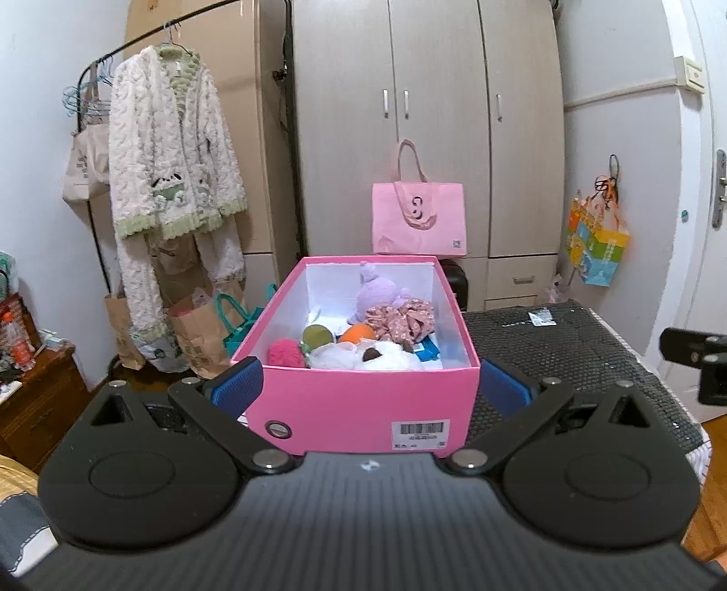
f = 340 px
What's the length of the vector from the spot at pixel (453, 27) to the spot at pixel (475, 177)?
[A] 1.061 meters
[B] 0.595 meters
[B] 0.595 meters

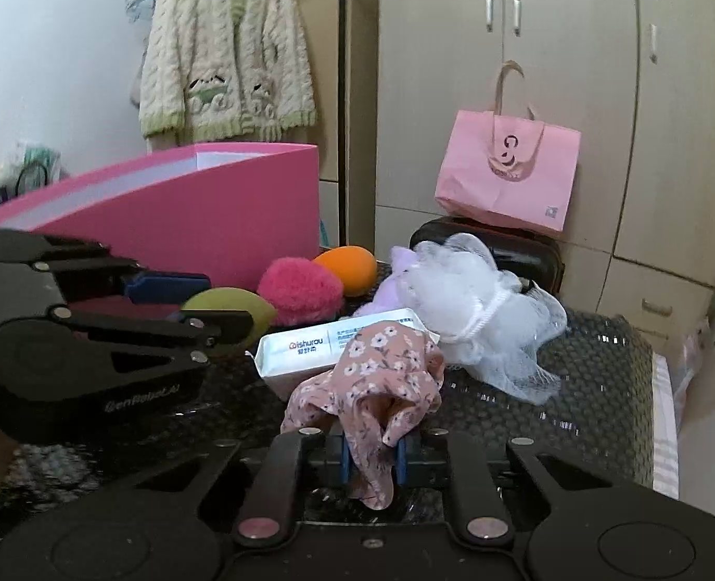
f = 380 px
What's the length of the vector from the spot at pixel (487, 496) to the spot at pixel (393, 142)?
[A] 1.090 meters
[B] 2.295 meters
[A] 1.090 meters

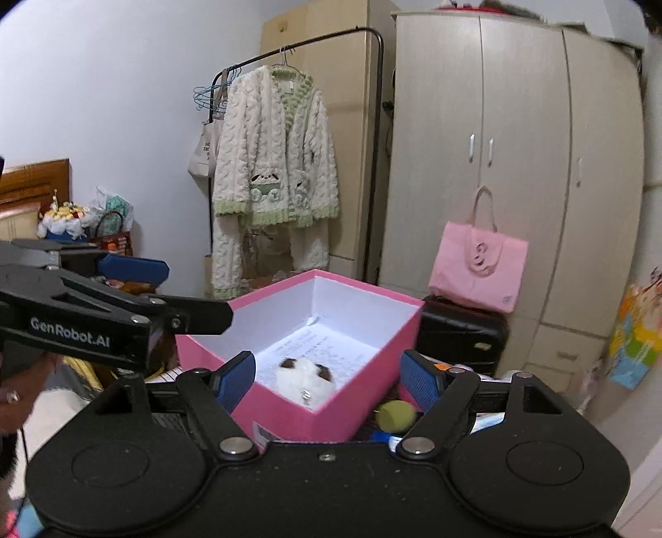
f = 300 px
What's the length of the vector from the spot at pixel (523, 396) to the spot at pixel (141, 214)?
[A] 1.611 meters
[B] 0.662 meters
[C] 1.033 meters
[A] 1.611 meters

